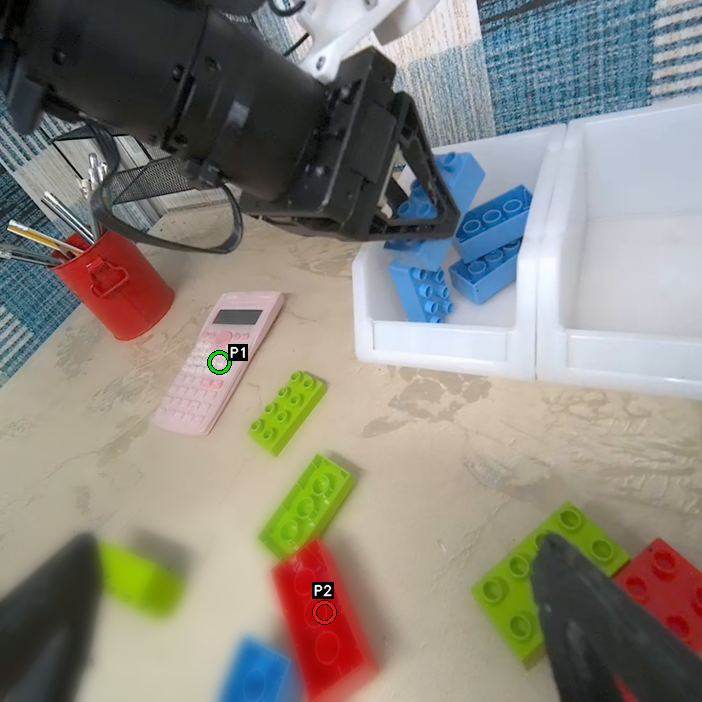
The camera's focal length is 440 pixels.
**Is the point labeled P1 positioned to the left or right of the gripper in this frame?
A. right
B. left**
B. left

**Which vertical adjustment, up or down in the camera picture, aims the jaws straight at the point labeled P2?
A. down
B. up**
A. down

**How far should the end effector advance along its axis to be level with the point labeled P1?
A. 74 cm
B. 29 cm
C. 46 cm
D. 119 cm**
B. 29 cm

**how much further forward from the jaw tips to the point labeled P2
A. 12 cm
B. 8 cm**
B. 8 cm

